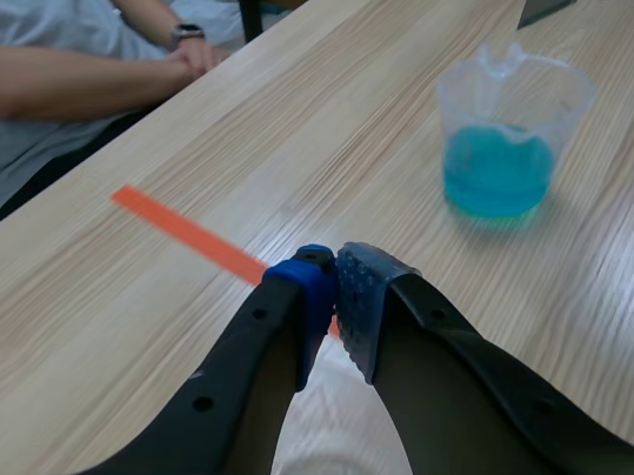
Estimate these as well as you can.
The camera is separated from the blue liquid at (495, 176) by 307 mm.
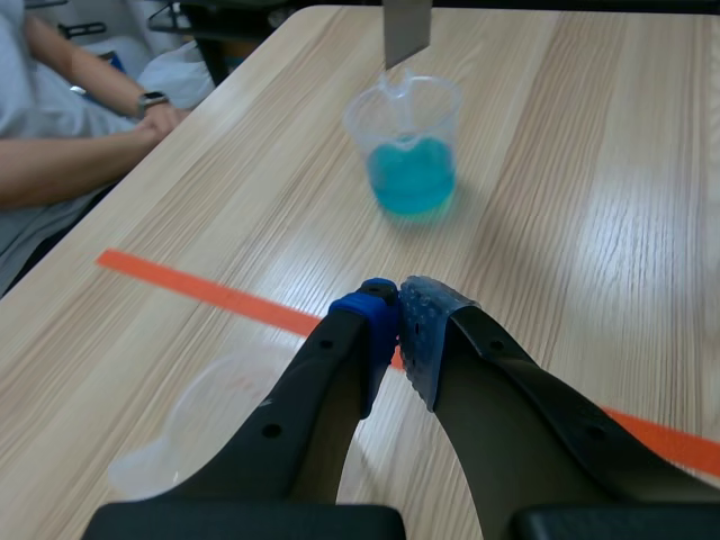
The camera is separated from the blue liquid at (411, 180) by 356 mm.
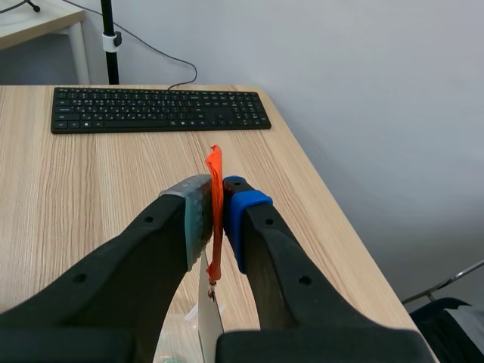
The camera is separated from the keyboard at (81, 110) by 533 mm.
